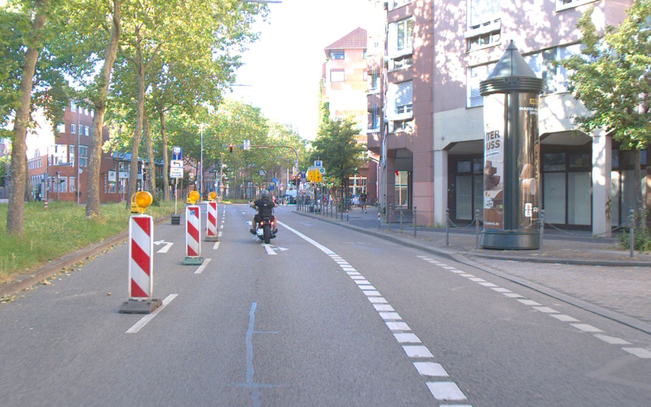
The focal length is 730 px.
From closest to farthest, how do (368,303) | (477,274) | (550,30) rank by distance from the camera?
(368,303)
(477,274)
(550,30)

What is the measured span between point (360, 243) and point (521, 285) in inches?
440

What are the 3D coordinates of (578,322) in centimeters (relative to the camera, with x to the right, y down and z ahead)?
(321, 144, 937)

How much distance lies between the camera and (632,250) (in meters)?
18.7

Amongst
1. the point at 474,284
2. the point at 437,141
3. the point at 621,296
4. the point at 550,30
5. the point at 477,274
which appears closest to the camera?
the point at 621,296

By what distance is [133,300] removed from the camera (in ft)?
34.1

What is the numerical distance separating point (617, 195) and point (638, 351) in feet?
67.3

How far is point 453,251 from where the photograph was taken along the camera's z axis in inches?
773

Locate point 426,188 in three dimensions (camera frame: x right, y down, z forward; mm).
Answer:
(4347, -628, 31552)

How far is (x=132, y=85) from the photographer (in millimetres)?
43996

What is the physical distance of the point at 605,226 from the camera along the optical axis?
2378 centimetres

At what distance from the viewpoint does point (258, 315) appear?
9312 millimetres

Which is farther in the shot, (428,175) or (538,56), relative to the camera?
(428,175)

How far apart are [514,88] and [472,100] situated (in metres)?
10.3

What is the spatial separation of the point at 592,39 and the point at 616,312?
11.6 metres

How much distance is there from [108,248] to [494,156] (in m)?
10.5

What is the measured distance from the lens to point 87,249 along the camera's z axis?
1717cm

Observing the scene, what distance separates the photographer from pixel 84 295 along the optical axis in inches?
428

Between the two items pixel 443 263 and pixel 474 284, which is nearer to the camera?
pixel 474 284

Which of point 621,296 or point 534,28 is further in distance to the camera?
point 534,28

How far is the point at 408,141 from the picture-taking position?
107 feet

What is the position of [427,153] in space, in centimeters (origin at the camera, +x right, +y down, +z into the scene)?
(441, -206, 3145)

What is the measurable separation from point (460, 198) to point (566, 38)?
10.8 m
